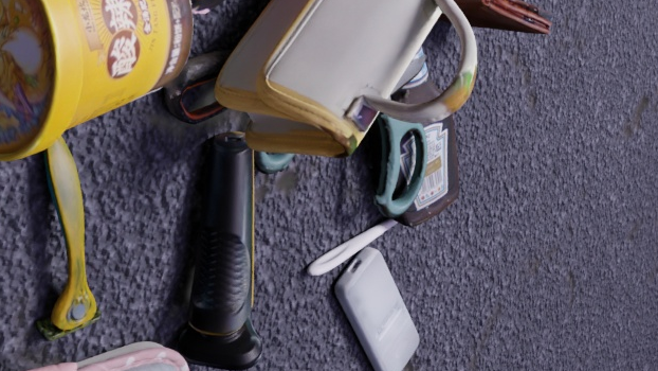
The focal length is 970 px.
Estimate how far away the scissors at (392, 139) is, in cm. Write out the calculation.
Edges: (257, 169), (426, 65)
Actual size parallel to the image plane: about 15.6 cm
Apparent size = sqrt((426 - 257)^2 + (169 - 65)^2) = 198 px
Depth = focal length * actual size / apparent size = 970 * 15.6 / 198 = 76.4 cm
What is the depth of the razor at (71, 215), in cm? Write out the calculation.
Edges: (62, 136), (53, 339)
Actual size parallel to the image plane: about 12.7 cm
Apparent size = sqrt((62 - 53)^2 + (339 - 136)^2) = 203 px
Depth = focal length * actual size / apparent size = 970 * 12.7 / 203 = 60.7 cm
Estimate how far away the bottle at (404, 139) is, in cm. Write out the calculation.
Edges: (420, 51), (434, 216)
Actual size parallel to the image plane: about 14.1 cm
Apparent size = sqrt((434 - 420)^2 + (216 - 51)^2) = 166 px
Depth = focal length * actual size / apparent size = 970 * 14.1 / 166 = 82.4 cm
